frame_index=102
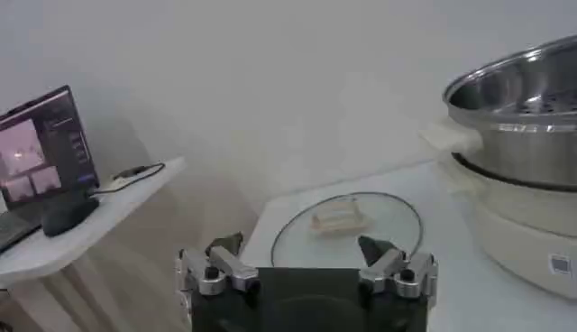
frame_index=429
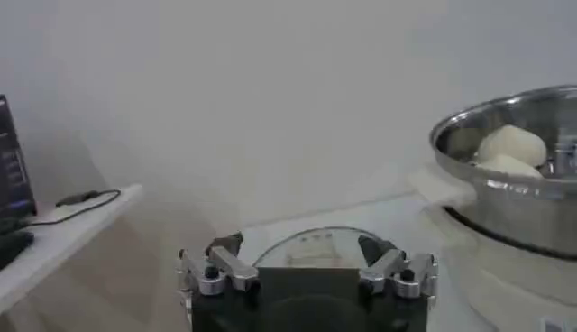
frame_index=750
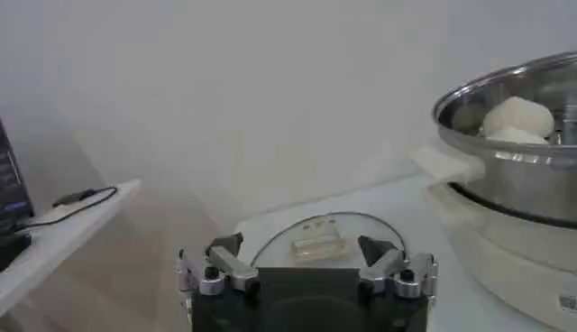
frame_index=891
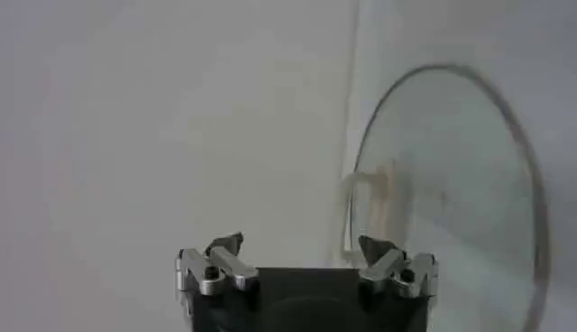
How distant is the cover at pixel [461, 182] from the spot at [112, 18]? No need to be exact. 51cm.
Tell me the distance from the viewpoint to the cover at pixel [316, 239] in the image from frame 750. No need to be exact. 52cm.
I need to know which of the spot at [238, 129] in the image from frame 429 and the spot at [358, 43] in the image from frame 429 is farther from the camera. The spot at [238, 129] in the image from frame 429.
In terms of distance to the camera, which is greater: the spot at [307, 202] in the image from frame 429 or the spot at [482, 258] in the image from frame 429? The spot at [307, 202] in the image from frame 429.
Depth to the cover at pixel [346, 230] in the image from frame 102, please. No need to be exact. 57cm.
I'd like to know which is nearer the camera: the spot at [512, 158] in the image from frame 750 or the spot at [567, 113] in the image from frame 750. The spot at [512, 158] in the image from frame 750.
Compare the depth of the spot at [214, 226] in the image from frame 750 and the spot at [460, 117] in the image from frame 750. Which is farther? The spot at [214, 226] in the image from frame 750.
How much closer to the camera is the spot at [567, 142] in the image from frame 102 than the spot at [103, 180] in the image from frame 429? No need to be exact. 56cm.
